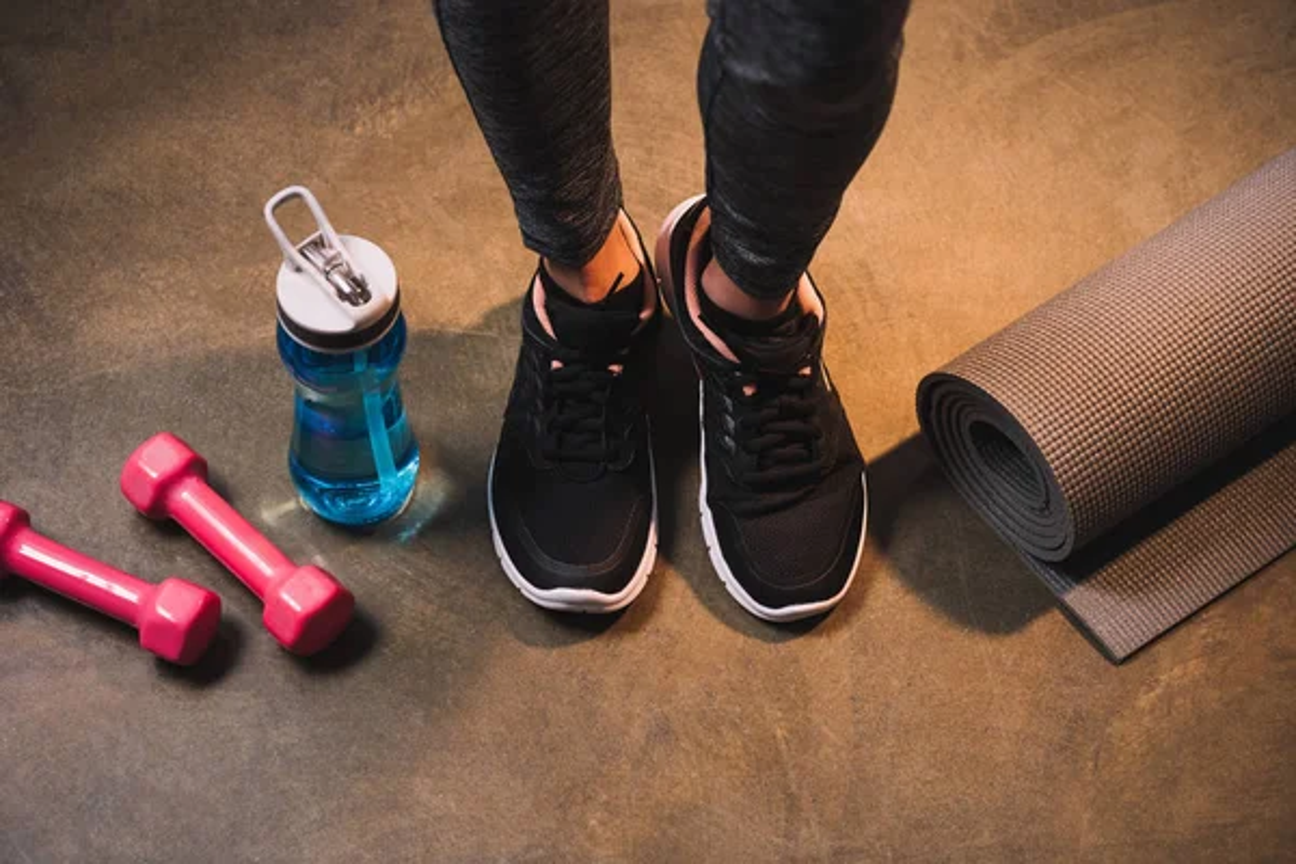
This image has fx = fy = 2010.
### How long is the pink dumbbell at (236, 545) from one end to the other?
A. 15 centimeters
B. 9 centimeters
A. 15 centimeters

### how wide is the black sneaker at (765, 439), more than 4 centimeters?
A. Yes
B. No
A. Yes

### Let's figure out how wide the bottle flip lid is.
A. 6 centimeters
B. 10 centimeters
A. 6 centimeters

